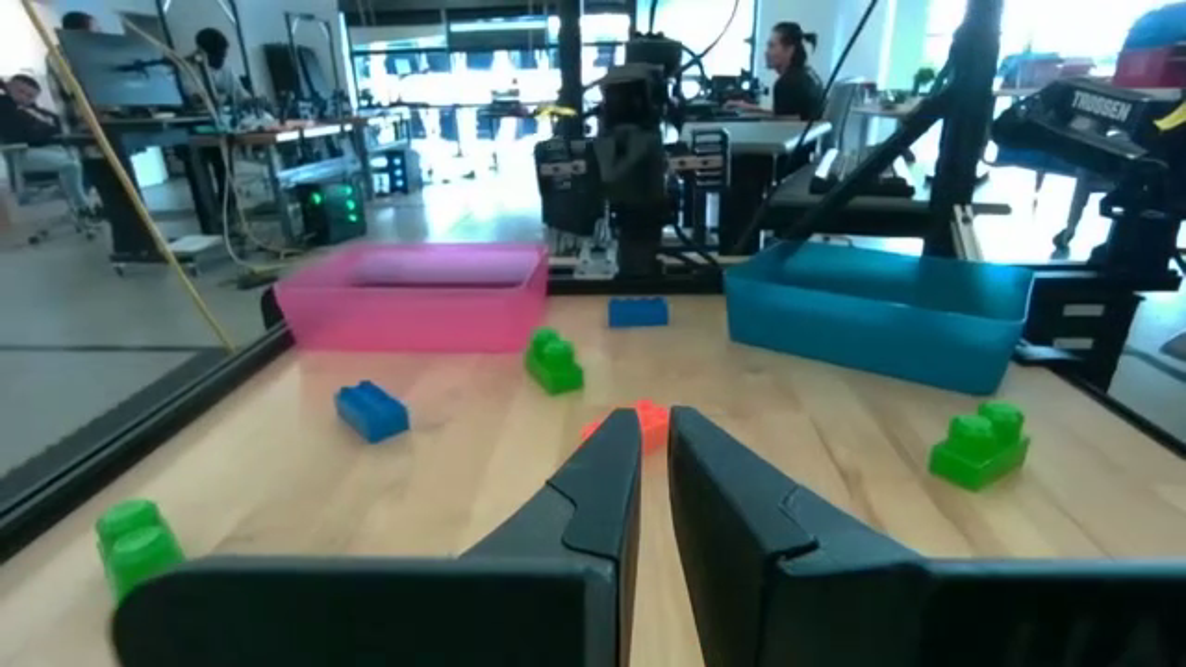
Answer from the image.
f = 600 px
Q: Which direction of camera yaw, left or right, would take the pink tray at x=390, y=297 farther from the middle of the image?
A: Right.
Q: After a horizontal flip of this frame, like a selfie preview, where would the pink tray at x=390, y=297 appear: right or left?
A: Right.
